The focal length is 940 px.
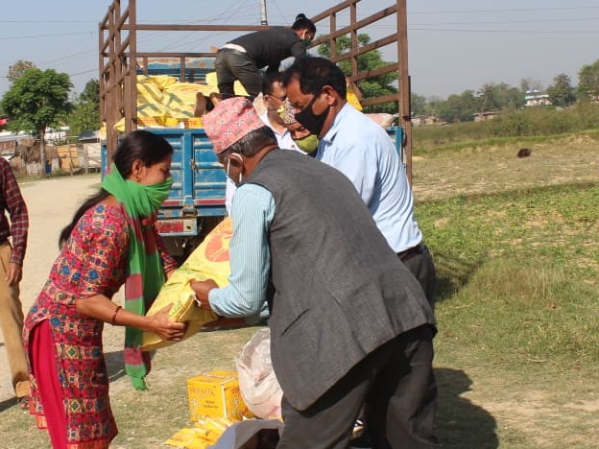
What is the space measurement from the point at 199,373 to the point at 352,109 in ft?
11.0

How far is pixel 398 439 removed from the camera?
361cm

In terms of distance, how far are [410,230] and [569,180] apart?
1815cm

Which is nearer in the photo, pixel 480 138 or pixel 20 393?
pixel 20 393

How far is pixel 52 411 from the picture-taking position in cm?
414

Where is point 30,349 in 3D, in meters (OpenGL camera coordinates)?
(-1.19, -0.55, -4.20)

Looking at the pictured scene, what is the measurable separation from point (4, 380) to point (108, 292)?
402 centimetres

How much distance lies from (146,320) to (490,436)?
2398 mm

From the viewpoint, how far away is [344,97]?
4692 mm

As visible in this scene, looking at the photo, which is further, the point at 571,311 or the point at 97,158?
the point at 97,158

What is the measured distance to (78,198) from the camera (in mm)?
28363

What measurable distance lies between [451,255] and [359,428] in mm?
6049

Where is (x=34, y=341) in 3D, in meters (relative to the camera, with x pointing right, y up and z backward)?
(-1.16, -0.51, -4.15)

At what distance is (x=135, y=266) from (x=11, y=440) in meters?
2.46

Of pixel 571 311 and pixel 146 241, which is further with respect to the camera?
pixel 571 311

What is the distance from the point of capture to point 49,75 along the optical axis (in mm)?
59911

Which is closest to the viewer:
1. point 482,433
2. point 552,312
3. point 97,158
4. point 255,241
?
point 255,241

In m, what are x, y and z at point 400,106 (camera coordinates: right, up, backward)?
(1.00, 1.16, -9.25)

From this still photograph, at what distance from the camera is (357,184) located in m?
4.42

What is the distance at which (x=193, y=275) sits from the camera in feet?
13.6

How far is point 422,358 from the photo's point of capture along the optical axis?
3560 mm

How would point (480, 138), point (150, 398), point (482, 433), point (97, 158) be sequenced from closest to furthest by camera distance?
1. point (482, 433)
2. point (150, 398)
3. point (480, 138)
4. point (97, 158)

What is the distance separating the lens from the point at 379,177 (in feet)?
14.8
